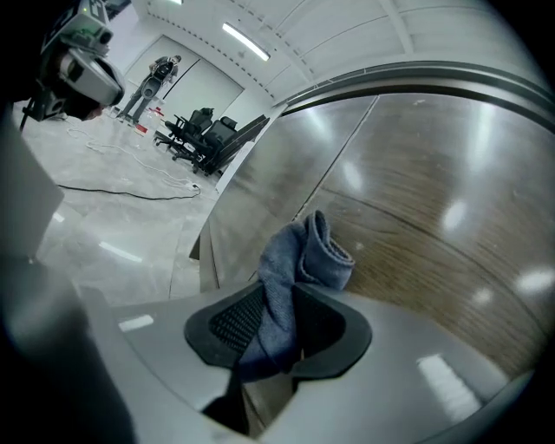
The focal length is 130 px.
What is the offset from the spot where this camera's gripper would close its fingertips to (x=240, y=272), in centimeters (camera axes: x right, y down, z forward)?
(-5.7, 3.1, 8.3)

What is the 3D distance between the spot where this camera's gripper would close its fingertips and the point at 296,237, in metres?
0.042

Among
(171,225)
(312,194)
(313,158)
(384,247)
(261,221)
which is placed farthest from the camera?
(171,225)

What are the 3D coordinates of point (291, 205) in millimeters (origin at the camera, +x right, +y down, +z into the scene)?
(13, -19, 171)

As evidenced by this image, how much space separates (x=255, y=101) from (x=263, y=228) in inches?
168.86

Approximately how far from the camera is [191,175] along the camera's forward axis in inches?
56.94

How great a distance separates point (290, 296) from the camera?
3.70 inches

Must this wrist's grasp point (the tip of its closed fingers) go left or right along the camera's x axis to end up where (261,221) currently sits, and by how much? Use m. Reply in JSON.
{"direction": "left", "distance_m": 0.026}

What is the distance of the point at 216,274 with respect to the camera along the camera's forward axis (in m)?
0.243

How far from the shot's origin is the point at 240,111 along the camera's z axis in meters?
2.846

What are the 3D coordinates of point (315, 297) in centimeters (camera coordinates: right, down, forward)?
(2.1, 5.0, 7.5)

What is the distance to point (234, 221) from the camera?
277 mm

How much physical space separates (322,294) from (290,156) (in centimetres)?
22.4

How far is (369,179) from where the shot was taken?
108 millimetres

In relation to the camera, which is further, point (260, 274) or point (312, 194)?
point (312, 194)

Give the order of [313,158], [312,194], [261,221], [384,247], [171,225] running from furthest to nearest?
[171,225] > [261,221] > [313,158] > [312,194] > [384,247]

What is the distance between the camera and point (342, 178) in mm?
131

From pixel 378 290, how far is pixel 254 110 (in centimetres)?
430.6

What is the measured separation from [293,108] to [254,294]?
19.53 inches

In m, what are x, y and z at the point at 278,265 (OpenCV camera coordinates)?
(-0.003, 0.038, 0.102)

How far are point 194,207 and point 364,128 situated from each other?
105.8cm

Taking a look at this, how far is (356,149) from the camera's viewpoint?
13.1cm

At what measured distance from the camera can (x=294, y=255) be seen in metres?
0.106

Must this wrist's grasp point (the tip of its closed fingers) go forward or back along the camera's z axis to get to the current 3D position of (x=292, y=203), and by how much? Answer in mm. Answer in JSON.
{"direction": "forward", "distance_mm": 65}

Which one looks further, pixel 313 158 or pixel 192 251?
pixel 192 251

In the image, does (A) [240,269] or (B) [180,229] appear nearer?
(A) [240,269]

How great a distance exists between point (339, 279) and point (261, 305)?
6.5 cm
